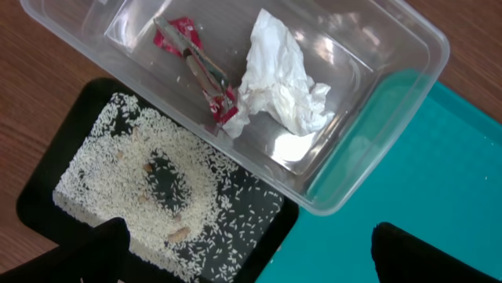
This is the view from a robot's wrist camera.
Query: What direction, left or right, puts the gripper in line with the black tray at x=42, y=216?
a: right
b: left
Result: b
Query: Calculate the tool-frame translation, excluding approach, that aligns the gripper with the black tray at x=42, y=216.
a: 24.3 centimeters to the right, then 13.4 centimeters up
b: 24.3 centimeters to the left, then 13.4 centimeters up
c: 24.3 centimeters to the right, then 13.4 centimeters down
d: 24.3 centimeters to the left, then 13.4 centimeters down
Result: d
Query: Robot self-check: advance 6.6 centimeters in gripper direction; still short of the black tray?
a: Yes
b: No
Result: a
